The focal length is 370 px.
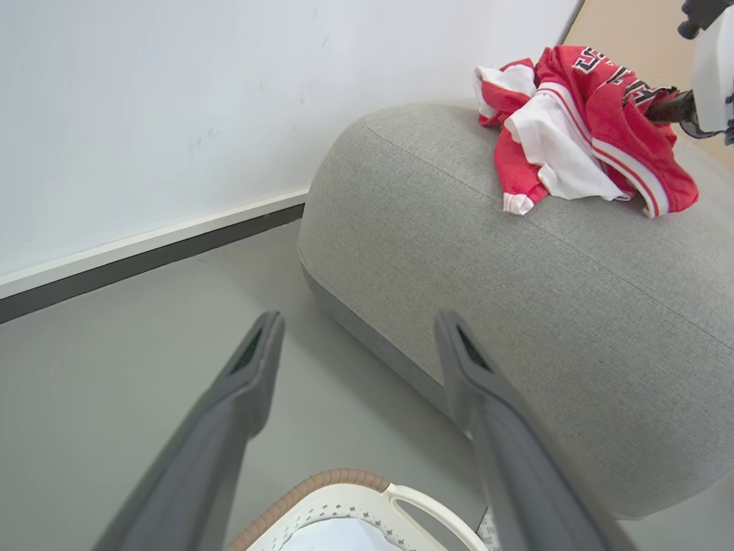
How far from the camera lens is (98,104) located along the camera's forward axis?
0.42 meters

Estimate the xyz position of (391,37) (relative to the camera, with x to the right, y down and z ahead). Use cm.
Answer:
(4.9, -46.7, 74.5)

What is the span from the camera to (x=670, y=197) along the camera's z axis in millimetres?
365

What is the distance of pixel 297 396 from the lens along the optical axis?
51.3 cm

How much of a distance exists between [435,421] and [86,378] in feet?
1.56

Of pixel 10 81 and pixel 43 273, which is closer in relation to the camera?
pixel 10 81

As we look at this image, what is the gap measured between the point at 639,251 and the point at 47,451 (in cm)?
63.9

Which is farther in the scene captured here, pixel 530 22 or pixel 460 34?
pixel 530 22

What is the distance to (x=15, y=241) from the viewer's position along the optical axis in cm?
42.6

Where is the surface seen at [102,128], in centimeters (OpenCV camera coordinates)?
(-32.1, -18.0, 43.8)

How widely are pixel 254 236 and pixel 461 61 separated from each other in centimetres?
71.3

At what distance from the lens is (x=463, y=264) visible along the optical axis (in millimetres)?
395

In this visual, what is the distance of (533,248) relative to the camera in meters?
0.37

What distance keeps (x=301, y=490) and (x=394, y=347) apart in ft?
0.79

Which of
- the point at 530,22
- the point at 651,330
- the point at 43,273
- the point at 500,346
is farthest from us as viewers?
the point at 530,22

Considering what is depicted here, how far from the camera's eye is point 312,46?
61.4 cm

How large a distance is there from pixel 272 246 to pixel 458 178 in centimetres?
45.0

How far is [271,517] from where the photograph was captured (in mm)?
265

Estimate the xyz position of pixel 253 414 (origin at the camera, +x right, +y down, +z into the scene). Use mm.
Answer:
(-25, 31, 79)

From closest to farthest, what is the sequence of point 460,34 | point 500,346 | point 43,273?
point 500,346 < point 43,273 < point 460,34

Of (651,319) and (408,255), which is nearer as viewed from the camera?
(651,319)

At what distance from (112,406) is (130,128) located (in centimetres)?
35.0

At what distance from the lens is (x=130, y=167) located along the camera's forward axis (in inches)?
19.39
